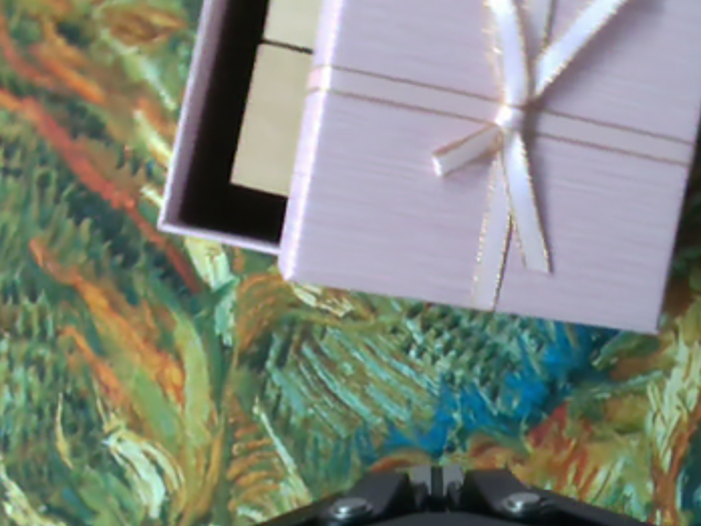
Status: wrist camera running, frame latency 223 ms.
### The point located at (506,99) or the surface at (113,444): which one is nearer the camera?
The point located at (506,99)

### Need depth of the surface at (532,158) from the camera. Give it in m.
0.336 m

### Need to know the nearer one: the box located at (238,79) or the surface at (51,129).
The box located at (238,79)

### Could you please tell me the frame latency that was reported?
The reported frame latency is 223 ms.

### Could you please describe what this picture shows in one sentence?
A pale purple gift box with a ribbon bow on its lid sits partly open on a colourful, painterly patterned surface, with light-coloured pieces visible inside and a dark gripper at the bottom edge.

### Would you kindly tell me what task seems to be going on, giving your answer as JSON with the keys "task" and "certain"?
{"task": "opening or closing a lidded container", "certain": false}

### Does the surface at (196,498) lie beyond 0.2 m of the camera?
Yes

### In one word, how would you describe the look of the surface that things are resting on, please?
Colourful

